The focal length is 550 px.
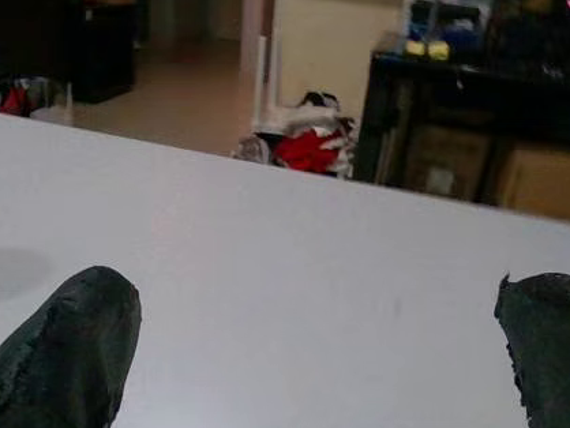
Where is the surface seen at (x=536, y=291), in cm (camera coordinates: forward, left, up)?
(9.0, -4.1, -1.3)

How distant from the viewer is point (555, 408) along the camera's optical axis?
3.20 inches

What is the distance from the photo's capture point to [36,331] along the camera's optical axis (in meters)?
0.07

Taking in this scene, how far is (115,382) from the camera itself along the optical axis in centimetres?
8.5

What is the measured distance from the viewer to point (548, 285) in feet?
0.29

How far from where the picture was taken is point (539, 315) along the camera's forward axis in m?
0.09

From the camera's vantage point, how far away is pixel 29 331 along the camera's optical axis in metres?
0.07

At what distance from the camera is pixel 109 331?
83 millimetres

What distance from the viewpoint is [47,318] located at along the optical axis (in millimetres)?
71

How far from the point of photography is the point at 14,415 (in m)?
0.06
